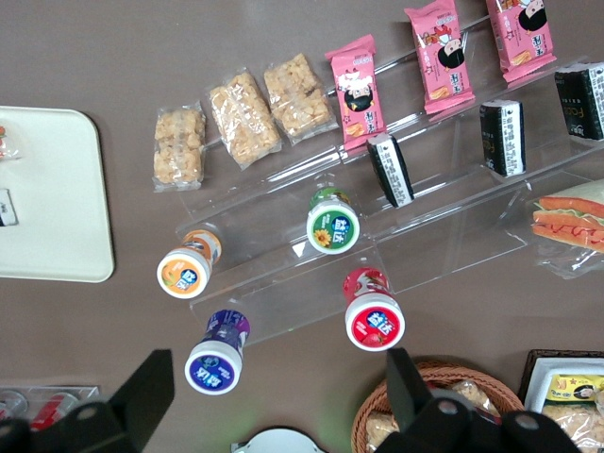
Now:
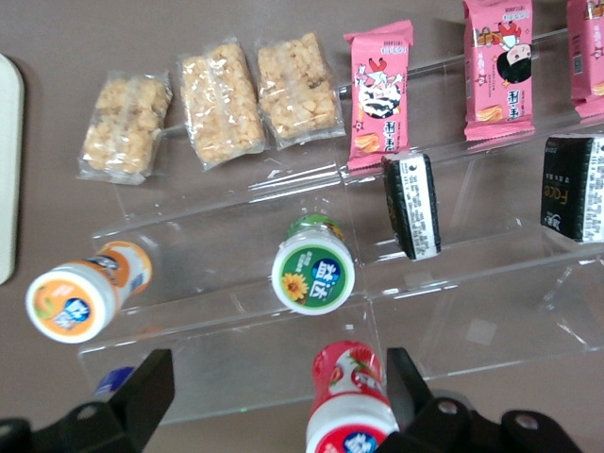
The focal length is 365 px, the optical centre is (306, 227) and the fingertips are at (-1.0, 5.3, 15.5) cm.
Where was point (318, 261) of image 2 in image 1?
[334, 219]
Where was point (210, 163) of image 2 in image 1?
[245, 164]
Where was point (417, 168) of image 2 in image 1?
[388, 147]
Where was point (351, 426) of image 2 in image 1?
[369, 308]
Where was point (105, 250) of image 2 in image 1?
[189, 238]
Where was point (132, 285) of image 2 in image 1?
[213, 257]
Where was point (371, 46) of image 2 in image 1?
[345, 61]
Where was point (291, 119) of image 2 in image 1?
[297, 123]
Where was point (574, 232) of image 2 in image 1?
[501, 170]
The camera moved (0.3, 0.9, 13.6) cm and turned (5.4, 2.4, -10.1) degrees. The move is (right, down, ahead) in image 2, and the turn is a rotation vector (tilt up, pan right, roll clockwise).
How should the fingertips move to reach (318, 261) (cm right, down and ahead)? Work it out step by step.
Same point in image 1: (334, 219)
Lens distortion: small
With the camera's turn undone = (334, 219) rotated by (-5.4, -2.4, 10.1) degrees = (317, 257)
Shift in y = 257 - 261 = -4 px, too small to triangulate
Estimated depth ≈ 23.7 cm
Right of the camera = (x - centre x) × depth / focal length = (318 - 306) × 23.7 / 365 = 0.8 cm
Down from the camera = (y - centre y) × depth / focal length = (261 - 227) × 23.7 / 365 = 2.2 cm
From the fingertips = (right, down, depth) - fingertips = (0.8, 2.2, 23.7) - (-1.0, 5.3, 15.5) = (1.8, -3.1, 8.2) cm
If I closed now, would that point be between the fingertips? no
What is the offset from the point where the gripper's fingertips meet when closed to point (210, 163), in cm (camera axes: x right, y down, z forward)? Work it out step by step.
Same point in image 1: (245, 164)
Lens distortion: small
With the camera's turn undone = (245, 164) rotated by (-5.4, -2.4, 10.1) degrees = (239, 188)
Shift in x = 239 - 210 = 29 px
Pixels from centre = 239 - 306 = -67 px
Depth = (focal length × move right - pixels from centre × move ahead) / shift = (365 × 0.3 - (-67) × 13.6) / 29 = (109.5 - (-911.2)) / 29 = 1020.7 / 29 = 35.2 cm
Right of the camera = (x - centre x) × depth / focal length = (210 - 306) × 35.2 / 365 = -9.3 cm
Down from the camera = (y - centre y) × depth / focal length = (163 - 227) × 35.2 / 365 = -6.2 cm
From the fingertips = (right, down, depth) - fingertips = (-9.3, -6.2, 35.2) - (-1.0, 5.3, 15.5) = (-8.3, -11.5, 19.7) cm
If I closed now, would that point be between the fingertips? no
